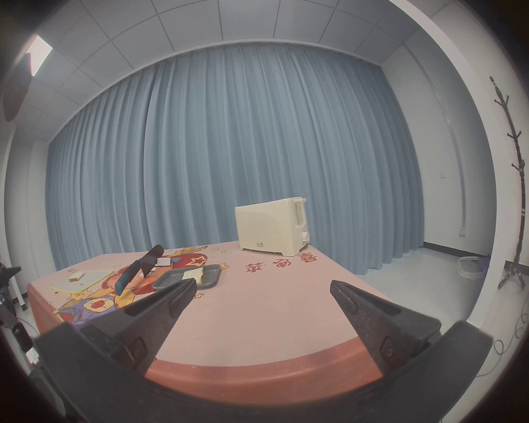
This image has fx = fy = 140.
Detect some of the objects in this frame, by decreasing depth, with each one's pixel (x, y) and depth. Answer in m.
- white toaster: [280, 226], 0.397 m
- dark gray tray: [212, 273], 0.329 m
- bread slice: [197, 273], 0.313 m

